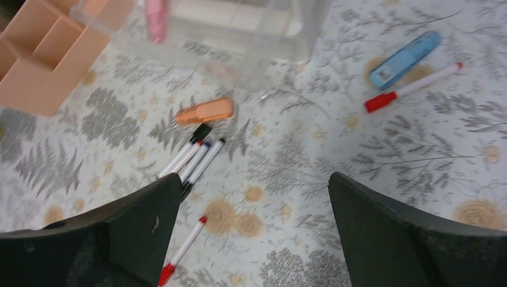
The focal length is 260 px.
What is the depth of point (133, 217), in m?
0.09
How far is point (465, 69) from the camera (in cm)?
27.8
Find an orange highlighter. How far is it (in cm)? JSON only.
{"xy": [215, 110], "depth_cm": 34.2}
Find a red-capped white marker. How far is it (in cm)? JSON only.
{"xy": [382, 100], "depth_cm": 28.6}
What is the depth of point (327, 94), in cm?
31.7
